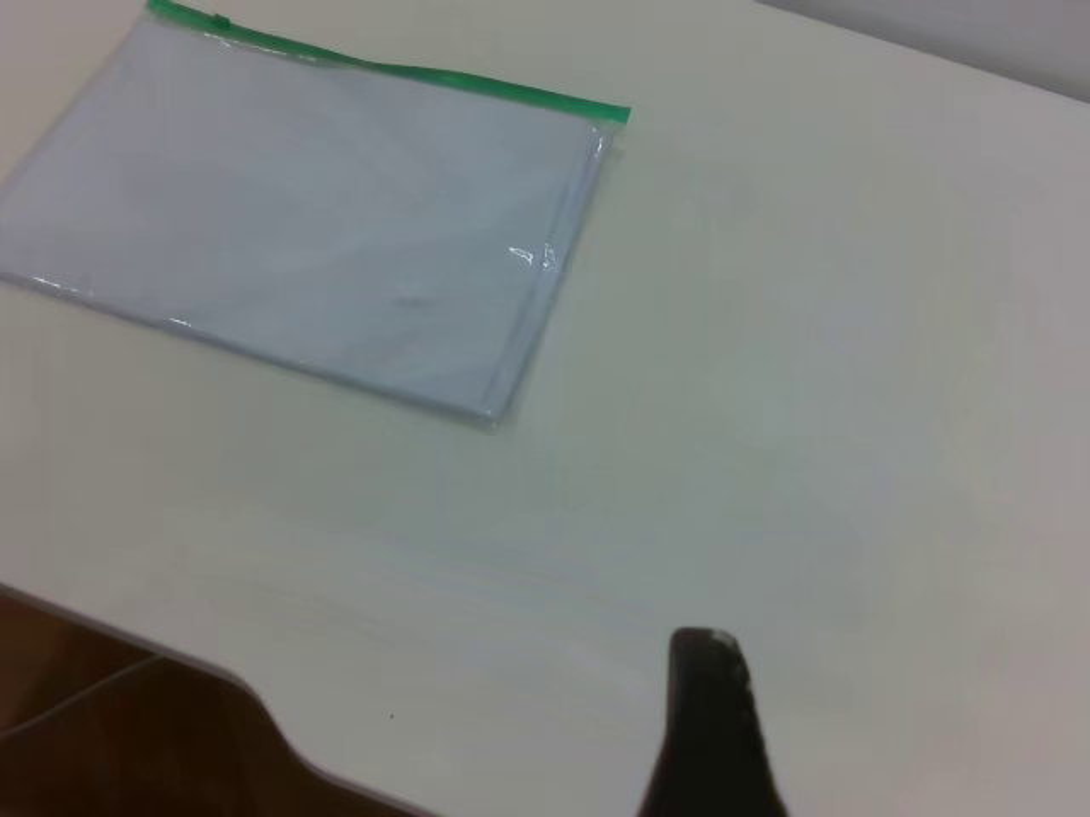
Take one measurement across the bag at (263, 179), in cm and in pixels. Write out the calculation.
True size ~ 31.0 cm
Edges: (60, 119), (565, 270)
Size in the image = sqrt((565 - 60)**2 + (270 - 119)**2) = 527 px
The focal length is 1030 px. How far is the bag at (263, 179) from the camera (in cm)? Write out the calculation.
Depth = focal length * true size / size in the image = 1030 * 31.0 / 527 = 60.6 cm
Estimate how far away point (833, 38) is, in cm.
70.5
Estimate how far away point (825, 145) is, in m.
0.651
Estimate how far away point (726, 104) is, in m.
0.664
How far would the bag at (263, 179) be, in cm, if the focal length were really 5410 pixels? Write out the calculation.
Depth = focal length * true size / size in the image = 5410 * 31.0 / 527 = 318.2 cm
